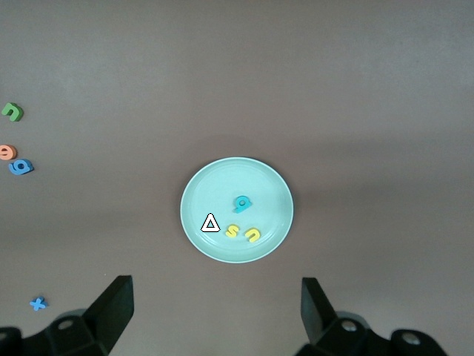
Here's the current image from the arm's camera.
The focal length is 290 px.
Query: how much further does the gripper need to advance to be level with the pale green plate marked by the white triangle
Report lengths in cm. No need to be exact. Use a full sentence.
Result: In the gripper's forward direction, the gap from the tips to the pale green plate marked by the white triangle measures 36 centimetres.
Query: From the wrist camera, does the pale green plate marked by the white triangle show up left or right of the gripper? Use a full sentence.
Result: For alignment with the pale green plate marked by the white triangle, the direction of travel is left.
